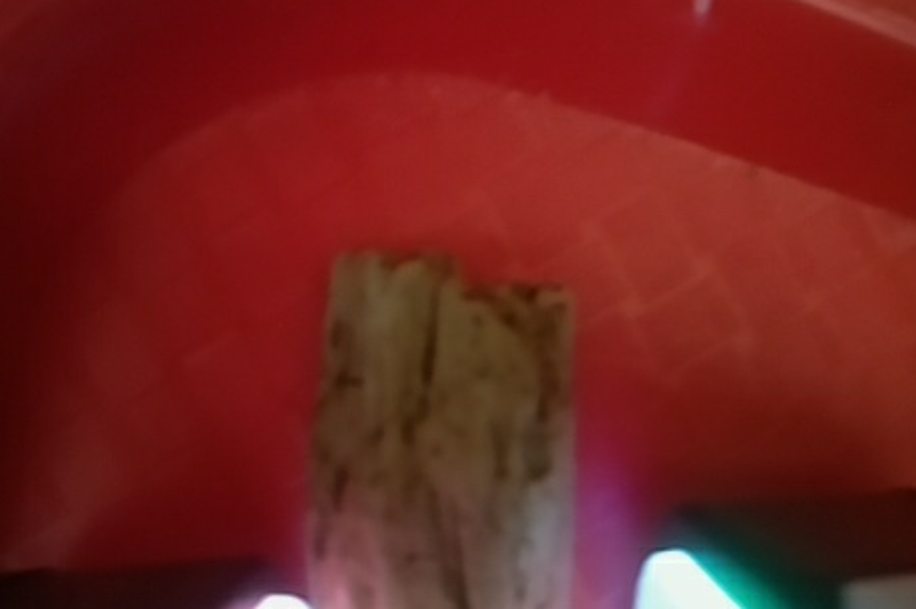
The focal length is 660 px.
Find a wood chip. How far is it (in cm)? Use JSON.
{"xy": [445, 556], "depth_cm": 4.8}
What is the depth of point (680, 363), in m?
0.064
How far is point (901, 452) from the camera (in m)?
0.066
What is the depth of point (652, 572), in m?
0.062
